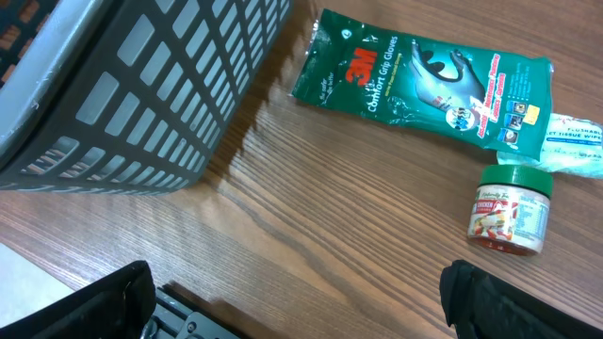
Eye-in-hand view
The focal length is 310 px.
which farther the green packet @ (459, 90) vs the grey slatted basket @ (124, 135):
green packet
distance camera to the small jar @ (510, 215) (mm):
304
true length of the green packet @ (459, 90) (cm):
29.5
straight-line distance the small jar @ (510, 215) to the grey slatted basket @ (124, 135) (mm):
346
